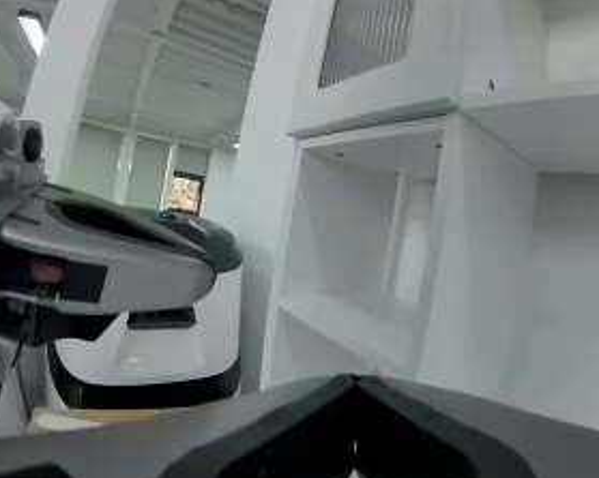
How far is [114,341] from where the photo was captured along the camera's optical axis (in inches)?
29.12

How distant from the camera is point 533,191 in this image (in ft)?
1.190

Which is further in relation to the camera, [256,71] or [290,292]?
[256,71]

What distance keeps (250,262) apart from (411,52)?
0.999 meters

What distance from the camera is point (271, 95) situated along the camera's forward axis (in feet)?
4.064

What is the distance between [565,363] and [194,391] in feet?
2.838

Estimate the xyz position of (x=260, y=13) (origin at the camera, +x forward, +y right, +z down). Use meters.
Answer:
(1.988, -0.316, -1.546)

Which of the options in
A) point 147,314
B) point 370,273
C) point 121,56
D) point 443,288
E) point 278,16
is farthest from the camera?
point 121,56

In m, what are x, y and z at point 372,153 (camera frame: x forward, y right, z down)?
(0.426, 0.098, -0.118)

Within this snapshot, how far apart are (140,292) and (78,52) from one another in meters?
1.581

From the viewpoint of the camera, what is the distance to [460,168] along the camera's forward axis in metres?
0.266

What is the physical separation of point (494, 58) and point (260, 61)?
140.0cm

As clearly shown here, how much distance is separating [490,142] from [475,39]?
4.21 inches

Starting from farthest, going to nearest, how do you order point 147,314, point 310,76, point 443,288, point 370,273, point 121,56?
point 121,56
point 147,314
point 370,273
point 310,76
point 443,288

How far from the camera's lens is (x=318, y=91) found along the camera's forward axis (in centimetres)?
43.8

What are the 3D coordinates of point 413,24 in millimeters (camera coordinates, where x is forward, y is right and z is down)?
(290, 114, -230)

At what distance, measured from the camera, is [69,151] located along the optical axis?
132.5 centimetres

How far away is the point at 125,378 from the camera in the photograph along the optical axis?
75.3 centimetres

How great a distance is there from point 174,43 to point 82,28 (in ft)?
5.304

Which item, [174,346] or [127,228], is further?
[174,346]

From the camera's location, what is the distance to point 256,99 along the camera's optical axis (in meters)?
1.403

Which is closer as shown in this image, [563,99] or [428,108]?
[563,99]

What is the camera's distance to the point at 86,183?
5506 millimetres
